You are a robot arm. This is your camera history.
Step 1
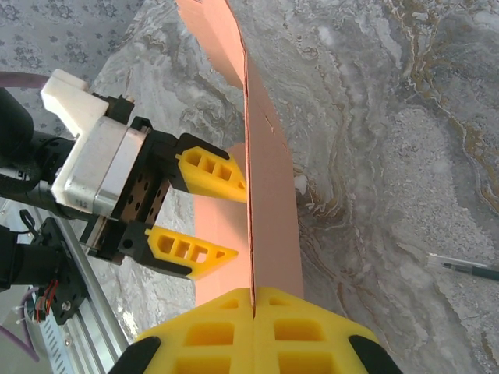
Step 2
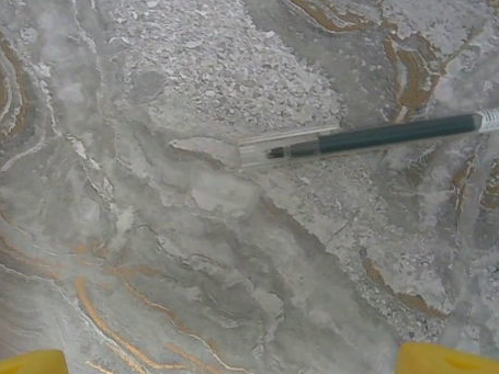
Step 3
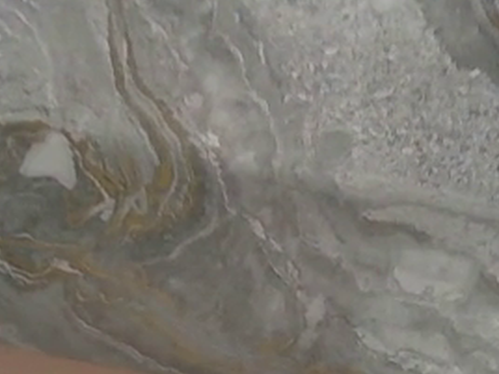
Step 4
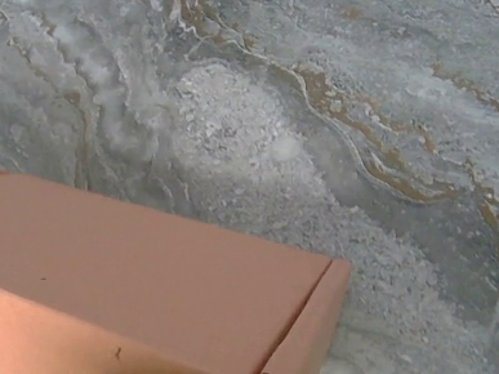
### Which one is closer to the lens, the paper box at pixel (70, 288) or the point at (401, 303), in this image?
the paper box at pixel (70, 288)

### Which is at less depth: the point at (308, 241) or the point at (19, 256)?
the point at (19, 256)

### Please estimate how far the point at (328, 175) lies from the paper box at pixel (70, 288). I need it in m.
~0.133m

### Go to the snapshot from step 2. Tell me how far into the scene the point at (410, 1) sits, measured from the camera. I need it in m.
~0.174m

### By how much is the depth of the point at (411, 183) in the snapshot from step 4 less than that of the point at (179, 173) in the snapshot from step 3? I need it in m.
0.037m

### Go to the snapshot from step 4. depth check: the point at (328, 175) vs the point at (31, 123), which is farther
the point at (31, 123)

